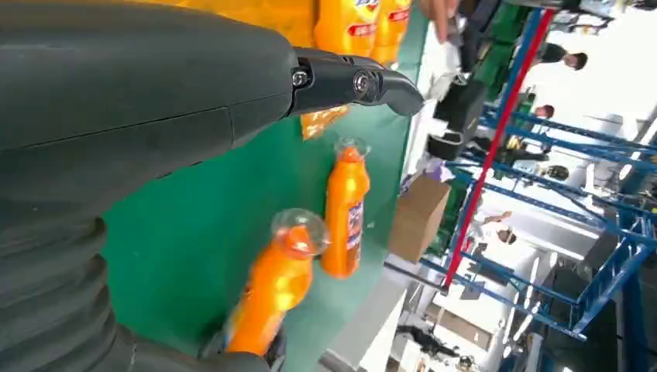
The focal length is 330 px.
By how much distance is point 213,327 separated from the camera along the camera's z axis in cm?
46.1

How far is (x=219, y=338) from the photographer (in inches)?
17.93

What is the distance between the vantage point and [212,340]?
1.493 ft
